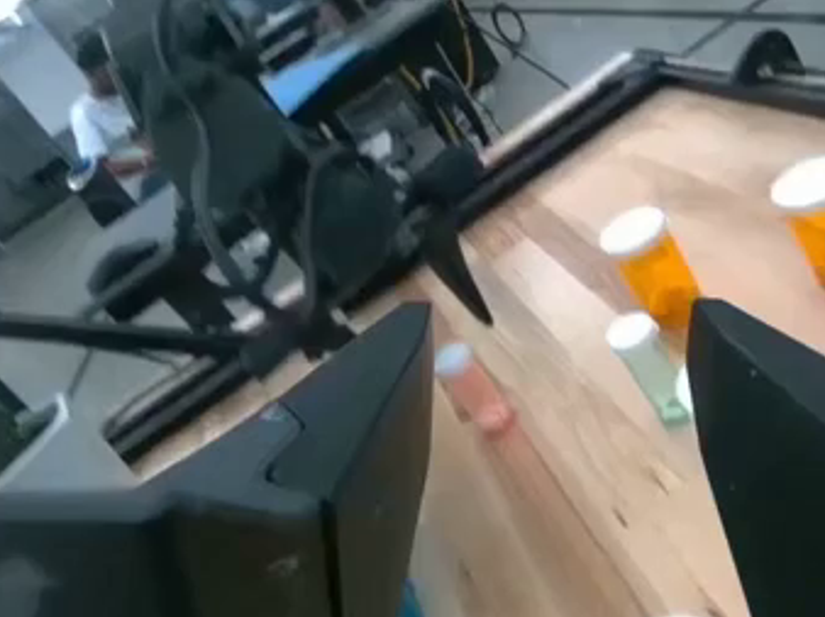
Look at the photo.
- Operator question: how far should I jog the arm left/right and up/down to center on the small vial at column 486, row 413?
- left by 0.009m; down by 0.257m
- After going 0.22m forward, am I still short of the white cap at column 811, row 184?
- yep
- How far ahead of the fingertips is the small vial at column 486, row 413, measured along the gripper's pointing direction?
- ~0.348m
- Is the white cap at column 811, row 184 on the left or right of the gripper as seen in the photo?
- right
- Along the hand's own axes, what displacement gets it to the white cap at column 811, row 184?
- right by 0.171m; down by 0.087m; forward by 0.320m
